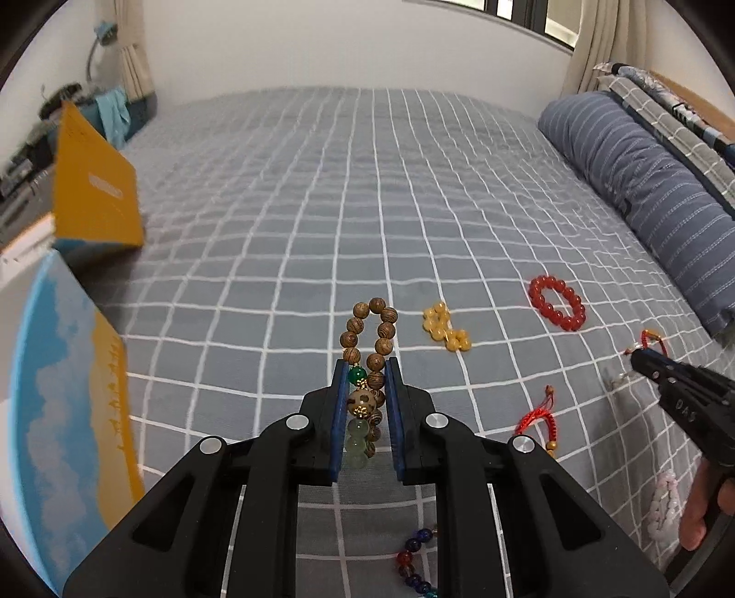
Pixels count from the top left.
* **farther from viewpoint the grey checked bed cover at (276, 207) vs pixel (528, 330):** the grey checked bed cover at (276, 207)
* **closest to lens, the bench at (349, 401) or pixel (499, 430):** can't see any bench
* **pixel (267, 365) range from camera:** 19.4 centimeters
